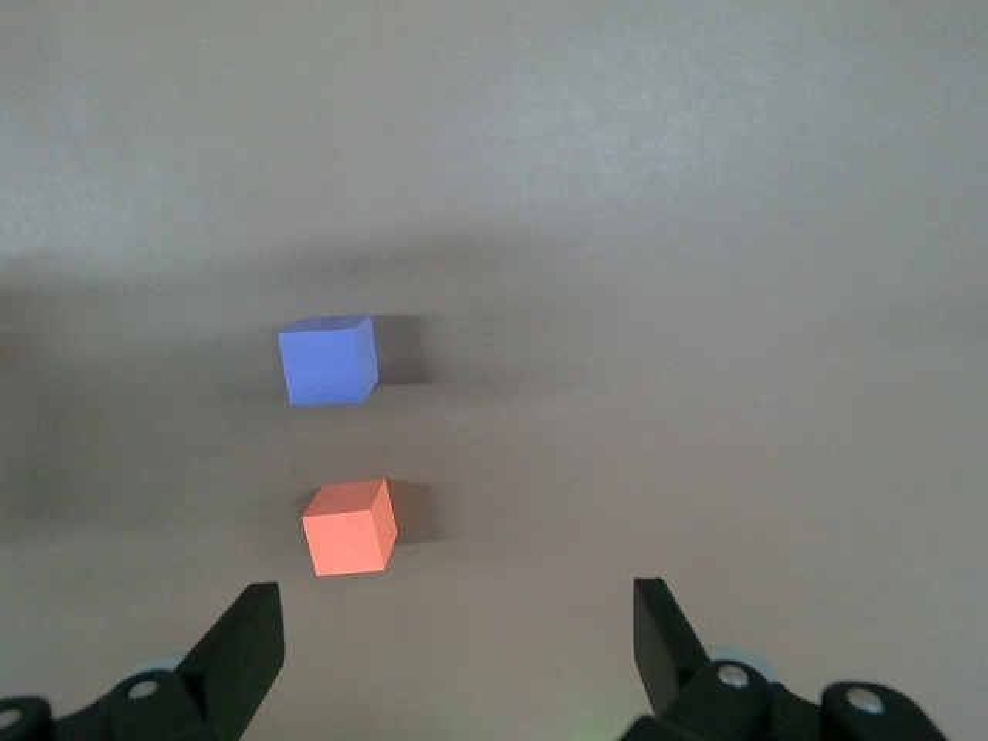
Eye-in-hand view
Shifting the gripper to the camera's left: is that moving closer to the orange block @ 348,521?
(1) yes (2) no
1
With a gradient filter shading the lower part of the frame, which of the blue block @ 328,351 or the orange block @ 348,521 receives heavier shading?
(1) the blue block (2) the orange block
2
